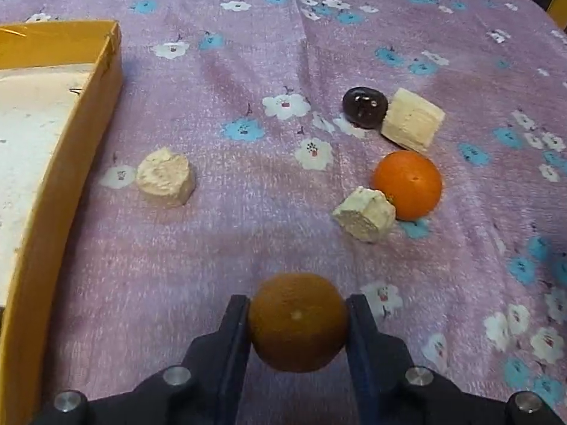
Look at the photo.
true width of the dull orange located at (x=299, y=322) (cm): 2.9
the dull orange located at (x=299, y=322) distance to camera (cm): 10.0
